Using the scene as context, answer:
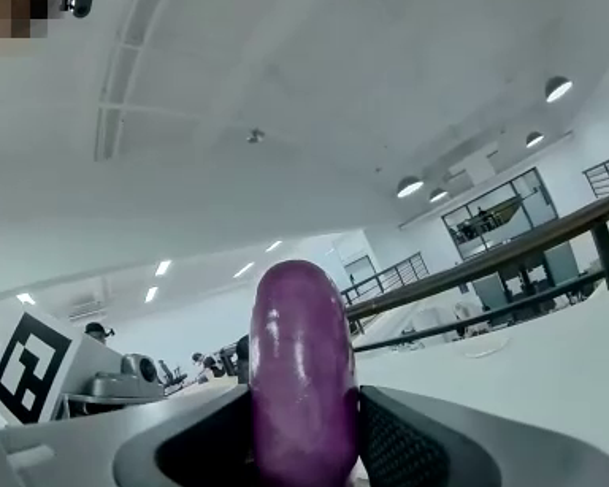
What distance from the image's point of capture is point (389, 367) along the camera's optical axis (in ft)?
2.794

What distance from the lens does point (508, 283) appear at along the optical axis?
617.4 cm

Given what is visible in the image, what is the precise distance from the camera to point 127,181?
2374 mm

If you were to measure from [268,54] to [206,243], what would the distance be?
7.460ft

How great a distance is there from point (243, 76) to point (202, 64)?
48.7 cm

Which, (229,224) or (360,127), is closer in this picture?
(229,224)

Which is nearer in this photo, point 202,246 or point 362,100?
point 202,246

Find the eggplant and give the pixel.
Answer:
(302,392)

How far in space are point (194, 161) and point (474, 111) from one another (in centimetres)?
571.1

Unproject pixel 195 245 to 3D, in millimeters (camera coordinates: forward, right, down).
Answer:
(2762, -1308, 1)

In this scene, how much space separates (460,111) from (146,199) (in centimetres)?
587.0

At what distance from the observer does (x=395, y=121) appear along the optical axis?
160.55 inches

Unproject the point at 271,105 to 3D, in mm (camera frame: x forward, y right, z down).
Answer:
(2930, -420, -1794)

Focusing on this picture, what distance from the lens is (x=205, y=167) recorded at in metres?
3.060

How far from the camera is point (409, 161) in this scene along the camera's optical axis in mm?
5475

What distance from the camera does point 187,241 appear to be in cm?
270.7

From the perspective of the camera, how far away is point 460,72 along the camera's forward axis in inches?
128.12

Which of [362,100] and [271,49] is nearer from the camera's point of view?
[271,49]
